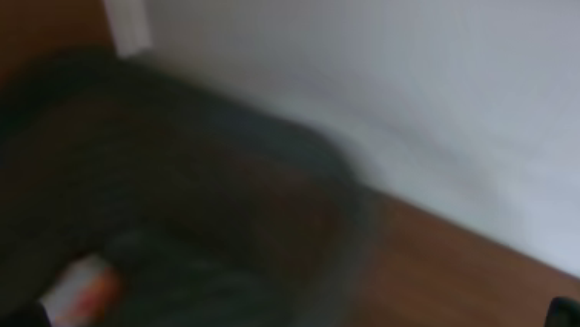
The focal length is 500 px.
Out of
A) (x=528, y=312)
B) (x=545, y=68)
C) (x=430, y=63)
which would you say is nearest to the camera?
(x=545, y=68)

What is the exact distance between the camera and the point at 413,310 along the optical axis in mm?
604

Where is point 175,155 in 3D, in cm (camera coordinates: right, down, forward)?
(-12.5, -0.9, 54.8)

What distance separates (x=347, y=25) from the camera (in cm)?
54.1

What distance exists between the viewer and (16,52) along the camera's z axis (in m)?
0.624

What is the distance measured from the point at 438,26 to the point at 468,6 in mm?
38

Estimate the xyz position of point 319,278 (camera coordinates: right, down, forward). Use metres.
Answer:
(0.030, 0.115, 0.503)

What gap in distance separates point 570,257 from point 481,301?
0.449 feet

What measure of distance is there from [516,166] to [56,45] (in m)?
0.608

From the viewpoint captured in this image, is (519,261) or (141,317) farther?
(519,261)

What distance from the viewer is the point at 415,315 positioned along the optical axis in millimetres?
600

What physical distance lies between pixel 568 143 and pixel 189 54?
1.650 feet

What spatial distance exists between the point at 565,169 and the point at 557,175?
0.042 feet

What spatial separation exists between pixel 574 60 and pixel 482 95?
0.321ft

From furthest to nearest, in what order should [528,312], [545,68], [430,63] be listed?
1. [528,312]
2. [430,63]
3. [545,68]

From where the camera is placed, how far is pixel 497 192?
0.615m

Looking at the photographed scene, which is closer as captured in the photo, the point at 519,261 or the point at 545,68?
the point at 545,68

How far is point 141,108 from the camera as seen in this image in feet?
1.927

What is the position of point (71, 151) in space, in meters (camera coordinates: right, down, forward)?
(-0.241, -0.014, 0.555)

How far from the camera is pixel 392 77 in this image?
56.2cm

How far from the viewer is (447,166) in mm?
625

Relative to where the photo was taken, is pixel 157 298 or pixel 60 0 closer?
pixel 157 298

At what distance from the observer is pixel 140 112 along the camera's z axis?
0.583 meters
